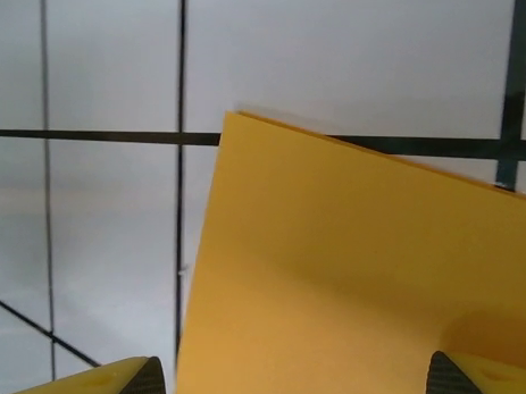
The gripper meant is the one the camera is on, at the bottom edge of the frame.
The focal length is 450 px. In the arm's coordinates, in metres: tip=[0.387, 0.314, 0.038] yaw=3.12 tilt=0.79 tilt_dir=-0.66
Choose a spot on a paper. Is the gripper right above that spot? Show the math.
Paper: at (377, 312)
Where the gripper would land: (353, 350)
Offset right in the image ≈ 0.007 m
Offset up in the image ≈ 0.010 m
Image right, in the arm's axes = (cos(yaw), sin(yaw)) = (cos(3.12), sin(3.12)) = (-1.000, 0.022)
Image up, in the arm's axes = (-sin(yaw), cos(yaw)) = (-0.022, -1.000)
Move = offset right × image right + offset up × image up = 0.007 × (-1.000, 0.022) + 0.010 × (-0.022, -1.000) = (-0.007, -0.010) m
Target = tip + move = (0.387, 0.314) + (-0.007, -0.010) = (0.380, 0.304) m
Length of the move = √((-0.007)² + (-0.010)²) = 0.012 m
Lined up (within 0.02 m)? 0.012 < 0.02, so yes
